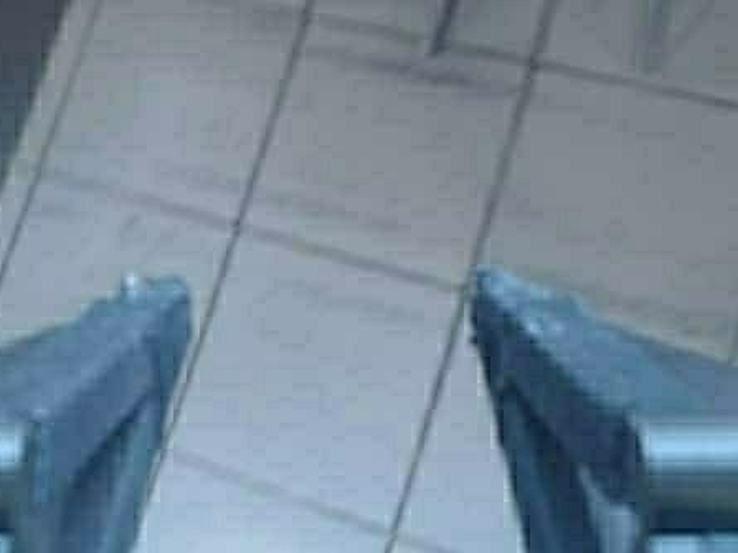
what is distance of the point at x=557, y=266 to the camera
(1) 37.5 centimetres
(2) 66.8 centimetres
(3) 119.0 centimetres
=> 3
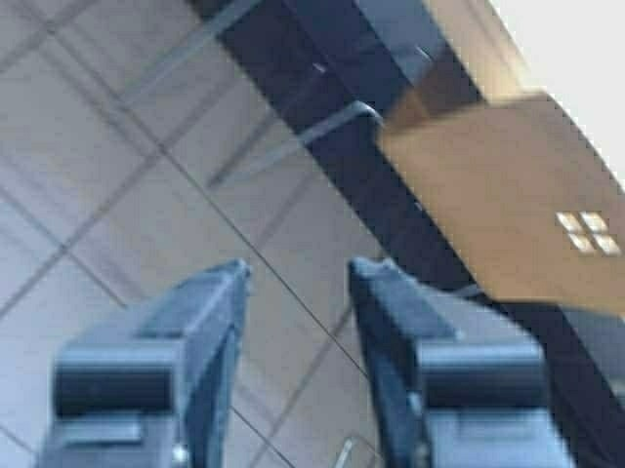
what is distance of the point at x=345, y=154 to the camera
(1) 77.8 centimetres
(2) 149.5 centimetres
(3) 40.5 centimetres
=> 2
